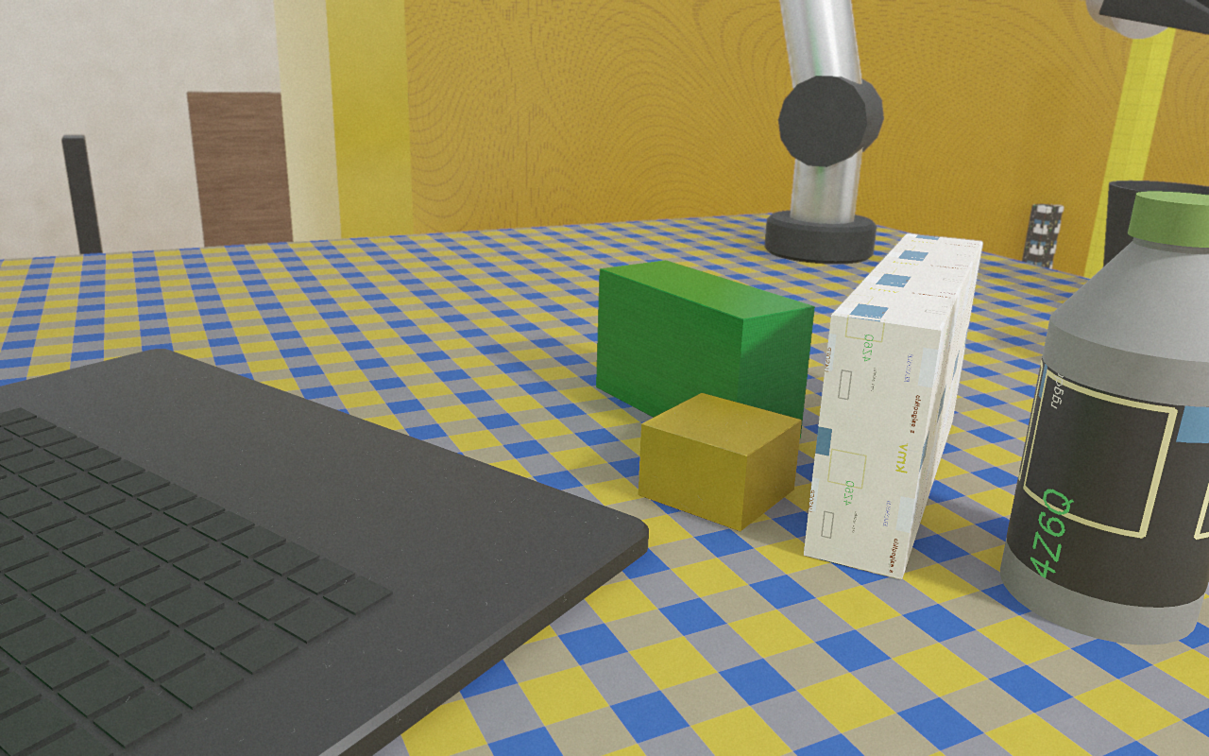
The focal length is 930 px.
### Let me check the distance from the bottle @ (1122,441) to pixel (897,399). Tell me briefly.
About 7.1 cm, straight-line.

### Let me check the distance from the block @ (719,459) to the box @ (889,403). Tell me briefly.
About 7.7 cm, straight-line.

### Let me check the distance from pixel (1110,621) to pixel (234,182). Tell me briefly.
About 308.9 cm, straight-line.

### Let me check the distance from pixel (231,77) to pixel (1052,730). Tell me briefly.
About 433.2 cm, straight-line.

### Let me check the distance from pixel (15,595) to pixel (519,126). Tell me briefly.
About 449.7 cm, straight-line.

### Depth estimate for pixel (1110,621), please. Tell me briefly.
Maybe 31.7 cm.

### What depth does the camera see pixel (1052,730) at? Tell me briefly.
27.5 cm from the camera.

